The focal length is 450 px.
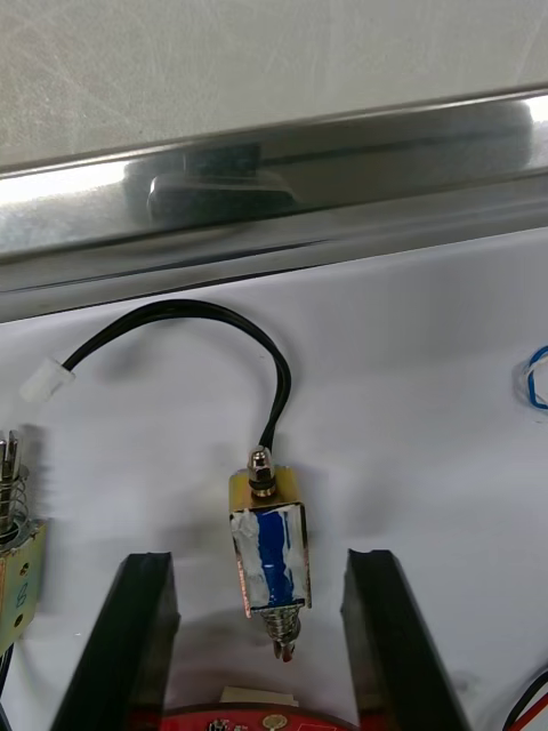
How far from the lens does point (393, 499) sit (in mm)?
113

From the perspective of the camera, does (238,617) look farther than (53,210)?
Yes

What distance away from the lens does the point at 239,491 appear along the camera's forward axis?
0.100m

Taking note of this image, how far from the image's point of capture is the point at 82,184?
0.201ft

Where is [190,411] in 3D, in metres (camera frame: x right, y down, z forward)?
(-0.016, 0.013, 0.101)

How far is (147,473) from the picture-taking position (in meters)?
0.104

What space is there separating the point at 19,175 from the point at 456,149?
6.1 centimetres

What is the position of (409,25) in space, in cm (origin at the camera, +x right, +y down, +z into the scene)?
(2.9, -6.5, 8.7)

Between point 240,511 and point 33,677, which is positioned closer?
point 240,511

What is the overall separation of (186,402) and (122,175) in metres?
0.053

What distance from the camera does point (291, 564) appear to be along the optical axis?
0.097 meters

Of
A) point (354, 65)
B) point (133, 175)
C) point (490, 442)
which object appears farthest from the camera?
point (490, 442)

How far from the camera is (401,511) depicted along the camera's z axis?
0.114 meters

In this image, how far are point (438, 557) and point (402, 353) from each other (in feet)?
0.193

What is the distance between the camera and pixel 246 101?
0.289ft

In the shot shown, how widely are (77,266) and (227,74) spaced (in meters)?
0.049

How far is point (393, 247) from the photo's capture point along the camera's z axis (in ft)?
0.313

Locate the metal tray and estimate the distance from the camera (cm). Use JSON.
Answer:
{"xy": [341, 173], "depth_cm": 6.4}
